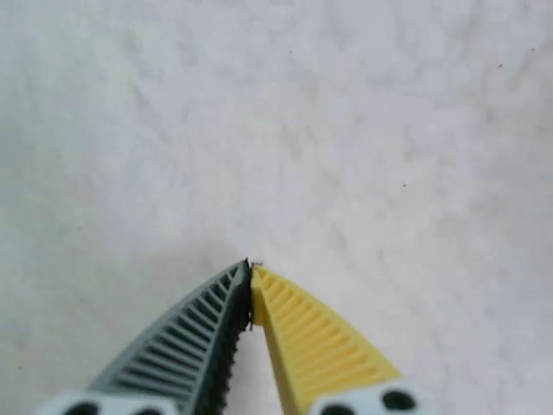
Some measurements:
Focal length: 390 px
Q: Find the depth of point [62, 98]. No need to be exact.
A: 15 cm
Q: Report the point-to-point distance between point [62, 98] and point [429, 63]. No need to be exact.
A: 14 cm
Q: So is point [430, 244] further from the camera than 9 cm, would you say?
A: Yes
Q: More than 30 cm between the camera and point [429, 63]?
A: No
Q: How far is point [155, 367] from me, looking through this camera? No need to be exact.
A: 9 cm
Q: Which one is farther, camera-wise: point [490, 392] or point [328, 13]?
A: Point [328, 13]
